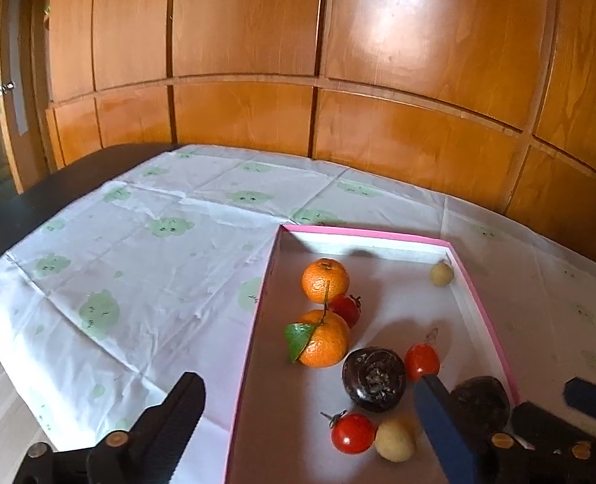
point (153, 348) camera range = 209 mm
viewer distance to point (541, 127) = 370 mm
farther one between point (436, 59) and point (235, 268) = point (436, 59)
